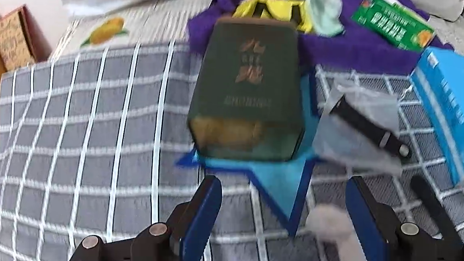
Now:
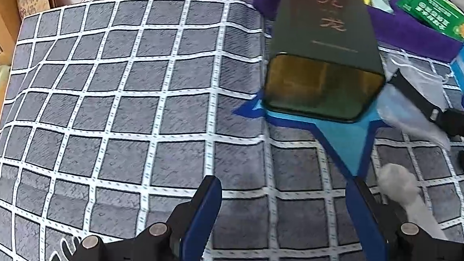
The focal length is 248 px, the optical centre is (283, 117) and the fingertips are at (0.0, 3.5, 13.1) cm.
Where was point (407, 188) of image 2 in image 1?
[338, 228]
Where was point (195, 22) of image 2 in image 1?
[142, 76]
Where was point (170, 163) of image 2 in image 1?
[126, 213]
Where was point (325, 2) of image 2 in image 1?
[247, 49]
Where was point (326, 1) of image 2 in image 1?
[247, 47]
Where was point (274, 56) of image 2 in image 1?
[193, 117]
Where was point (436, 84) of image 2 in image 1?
[389, 104]
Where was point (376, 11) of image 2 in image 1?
[315, 38]
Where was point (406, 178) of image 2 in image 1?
[337, 218]
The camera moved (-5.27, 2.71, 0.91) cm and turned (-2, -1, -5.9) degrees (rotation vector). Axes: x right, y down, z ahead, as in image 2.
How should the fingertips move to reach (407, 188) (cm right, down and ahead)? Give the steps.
Match in image 1: (338, 228)
Lens distortion: too large to triangulate
Estimated depth ~ 14.9 cm
Right of the camera ~ 8.5 cm
Down from the camera ~ 4.9 cm
From the fingertips = (right, down, depth) - fingertips = (8.5, 4.9, 14.9) - (0.0, 3.5, 13.1) = (8.5, 1.4, 1.8) cm
Between the fingers? no
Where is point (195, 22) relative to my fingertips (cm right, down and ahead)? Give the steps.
Match in image 1: (142, 76)
Lens distortion: too large to triangulate
Estimated depth ~ 22.0 cm
Right of the camera ~ -8.7 cm
Down from the camera ~ -9.3 cm
From the fingertips = (right, down, depth) - fingertips = (-8.7, -9.3, 22.0) - (0.0, 3.5, 13.1) = (-8.7, -12.8, 8.9) cm
Between the fingers? no
